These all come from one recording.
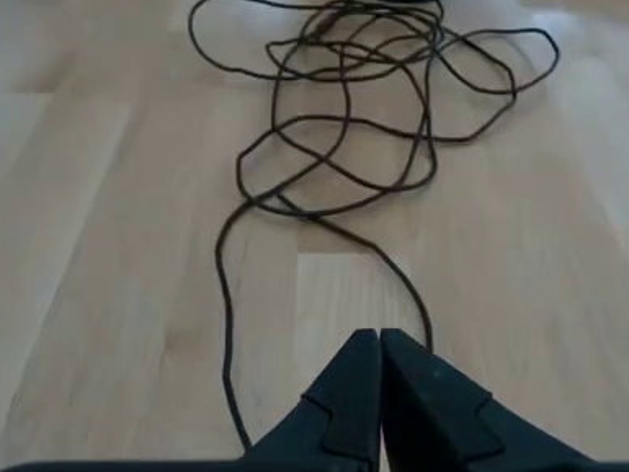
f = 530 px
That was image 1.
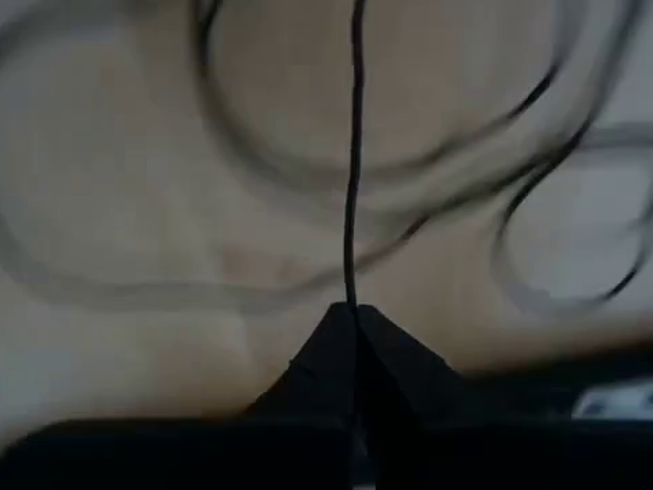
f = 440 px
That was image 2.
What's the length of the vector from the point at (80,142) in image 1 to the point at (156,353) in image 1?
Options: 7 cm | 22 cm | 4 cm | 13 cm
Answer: 13 cm
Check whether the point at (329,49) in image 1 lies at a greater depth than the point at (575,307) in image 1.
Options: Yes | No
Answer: Yes
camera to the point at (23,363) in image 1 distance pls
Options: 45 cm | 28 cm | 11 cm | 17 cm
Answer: 17 cm
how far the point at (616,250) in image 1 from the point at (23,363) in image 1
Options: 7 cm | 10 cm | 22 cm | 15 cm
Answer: 22 cm
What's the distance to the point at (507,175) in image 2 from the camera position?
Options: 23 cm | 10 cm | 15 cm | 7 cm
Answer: 15 cm
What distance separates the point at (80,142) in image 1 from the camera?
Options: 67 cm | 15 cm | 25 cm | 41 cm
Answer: 25 cm
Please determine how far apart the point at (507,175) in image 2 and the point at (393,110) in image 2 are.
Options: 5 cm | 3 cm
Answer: 5 cm
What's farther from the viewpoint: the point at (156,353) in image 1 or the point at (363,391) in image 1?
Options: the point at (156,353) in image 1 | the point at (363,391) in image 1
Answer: the point at (156,353) in image 1
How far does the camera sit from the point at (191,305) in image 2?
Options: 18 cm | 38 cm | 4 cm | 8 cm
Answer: 18 cm
